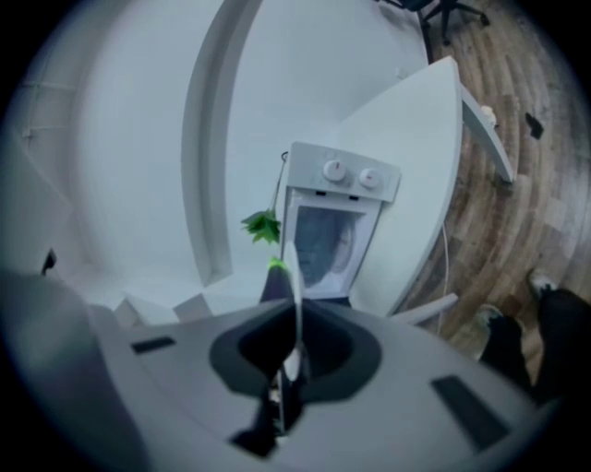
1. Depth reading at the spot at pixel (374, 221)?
about 32.6 centimetres
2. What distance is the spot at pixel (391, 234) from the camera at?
about 28.5 centimetres
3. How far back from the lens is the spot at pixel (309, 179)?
about 24.0 centimetres
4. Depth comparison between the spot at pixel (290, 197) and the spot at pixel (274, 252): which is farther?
the spot at pixel (274, 252)
